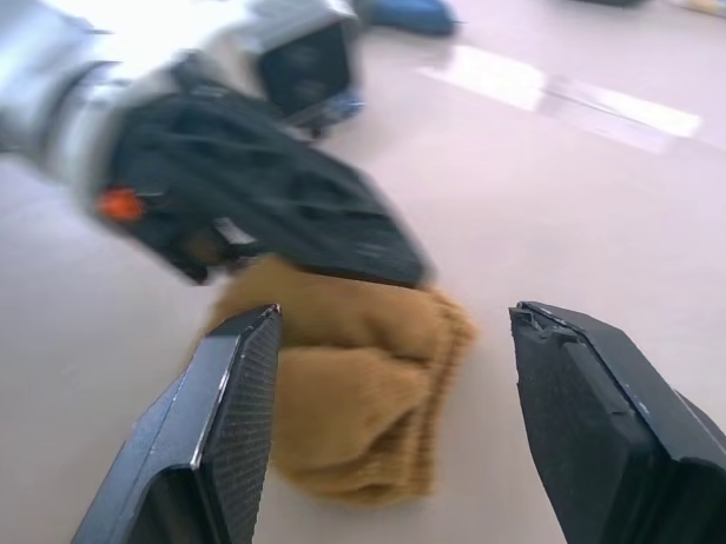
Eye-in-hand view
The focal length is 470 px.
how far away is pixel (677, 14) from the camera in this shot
About 15.1 in
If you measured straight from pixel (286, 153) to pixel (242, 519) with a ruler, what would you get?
About 3.5 in
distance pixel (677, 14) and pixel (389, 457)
About 17.4 in
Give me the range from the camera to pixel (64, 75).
About 6.0 in
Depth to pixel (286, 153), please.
About 4.9 in
